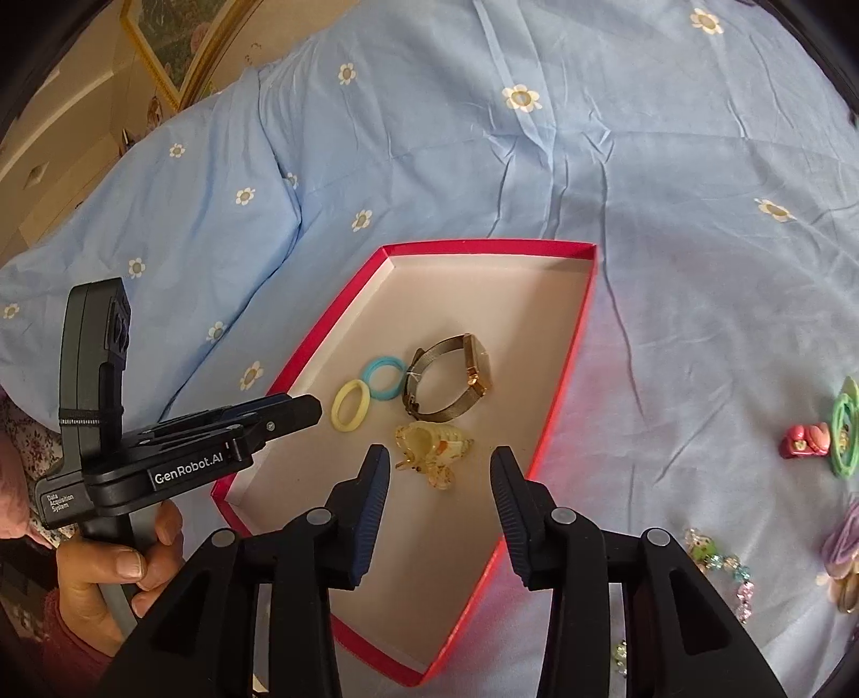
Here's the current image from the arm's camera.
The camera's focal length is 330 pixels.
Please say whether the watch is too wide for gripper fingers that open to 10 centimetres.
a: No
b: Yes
a: No

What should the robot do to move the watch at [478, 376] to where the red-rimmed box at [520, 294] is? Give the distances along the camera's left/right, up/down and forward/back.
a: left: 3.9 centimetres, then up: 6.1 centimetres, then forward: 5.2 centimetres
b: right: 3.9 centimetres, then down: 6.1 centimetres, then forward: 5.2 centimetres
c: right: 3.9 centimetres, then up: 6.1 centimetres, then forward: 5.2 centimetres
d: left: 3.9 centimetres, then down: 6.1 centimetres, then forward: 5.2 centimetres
c: right: 3.9 centimetres, then up: 6.1 centimetres, then forward: 5.2 centimetres

